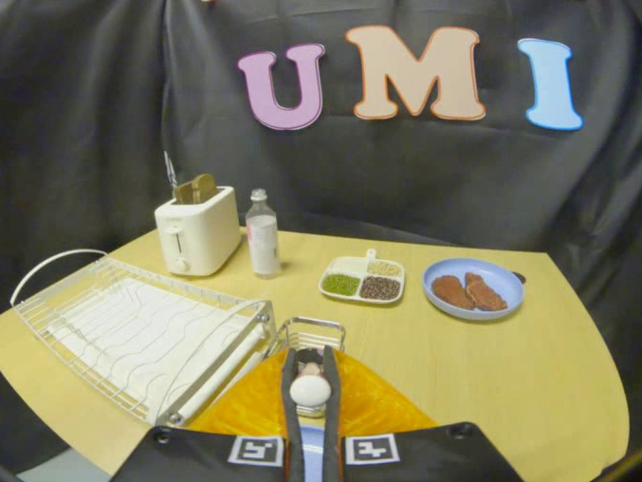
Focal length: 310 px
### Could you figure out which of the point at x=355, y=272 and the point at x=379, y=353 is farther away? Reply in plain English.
The point at x=355, y=272 is further.

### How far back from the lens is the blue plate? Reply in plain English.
53.4cm, roughly.

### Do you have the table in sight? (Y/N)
Y

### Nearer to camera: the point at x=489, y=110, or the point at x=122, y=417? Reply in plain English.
The point at x=122, y=417 is nearer the lens.

